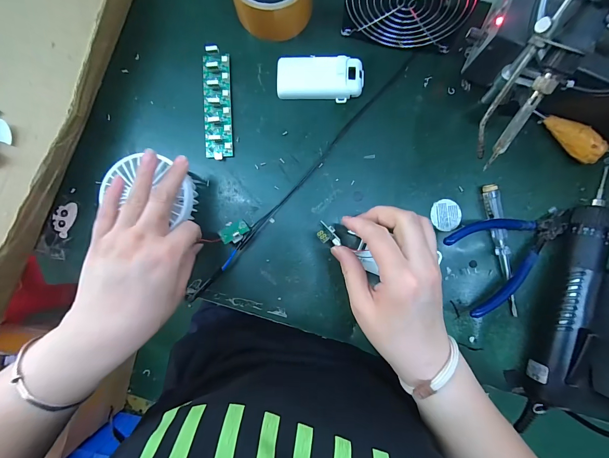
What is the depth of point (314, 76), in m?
0.318
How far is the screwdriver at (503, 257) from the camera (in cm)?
30.9
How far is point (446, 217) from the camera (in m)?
0.318
